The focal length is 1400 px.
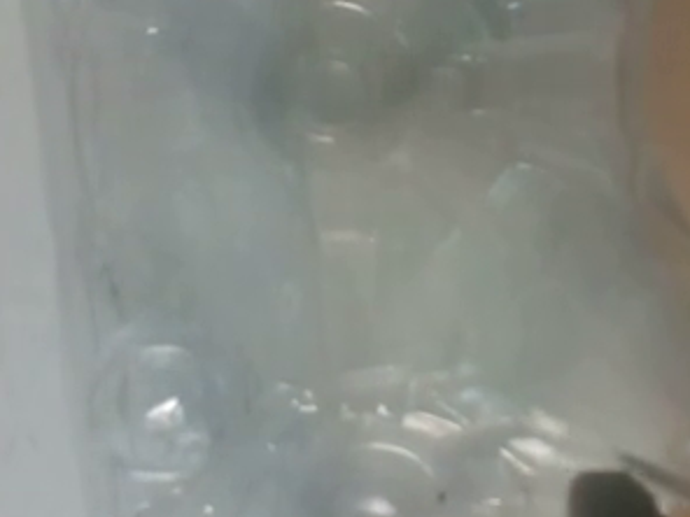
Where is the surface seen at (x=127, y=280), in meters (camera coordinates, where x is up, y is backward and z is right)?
(-0.003, -0.160, -0.025)

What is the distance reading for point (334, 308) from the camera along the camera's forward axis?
15.7cm

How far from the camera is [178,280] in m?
0.159

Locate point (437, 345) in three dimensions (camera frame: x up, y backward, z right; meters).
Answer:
(-0.010, -0.155, 0.010)

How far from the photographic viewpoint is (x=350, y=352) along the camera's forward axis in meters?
0.157

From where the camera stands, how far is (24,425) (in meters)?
0.165

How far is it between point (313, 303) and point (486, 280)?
2.0 centimetres

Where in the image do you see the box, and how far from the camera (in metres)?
(283, 194), 0.156 metres

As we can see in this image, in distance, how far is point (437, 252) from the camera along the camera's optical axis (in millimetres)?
155

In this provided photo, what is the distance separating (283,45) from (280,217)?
0.019 meters

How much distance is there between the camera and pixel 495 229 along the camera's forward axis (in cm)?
15.2

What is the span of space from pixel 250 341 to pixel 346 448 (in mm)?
16

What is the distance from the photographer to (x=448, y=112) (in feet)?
0.496

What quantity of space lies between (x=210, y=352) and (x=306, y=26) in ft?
0.125

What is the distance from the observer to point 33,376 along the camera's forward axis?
164 mm
